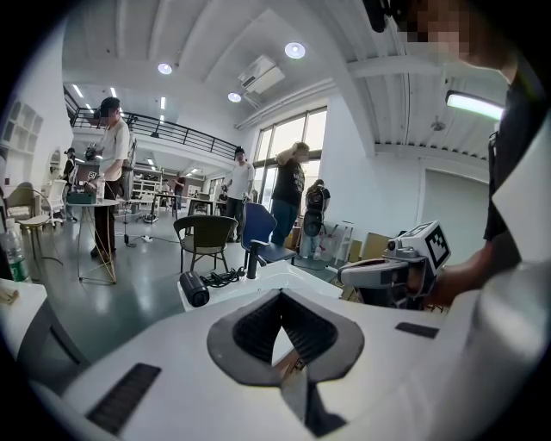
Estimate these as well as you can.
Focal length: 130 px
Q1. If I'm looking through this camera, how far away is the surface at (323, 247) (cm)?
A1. 243.3

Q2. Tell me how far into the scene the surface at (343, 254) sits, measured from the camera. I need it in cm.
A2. 249.3

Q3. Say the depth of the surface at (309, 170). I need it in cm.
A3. 367.4

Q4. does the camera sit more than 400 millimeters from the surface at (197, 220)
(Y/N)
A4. Y

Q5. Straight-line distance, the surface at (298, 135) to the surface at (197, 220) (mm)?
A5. 4488

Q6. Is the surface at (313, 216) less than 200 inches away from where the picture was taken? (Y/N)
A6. Y

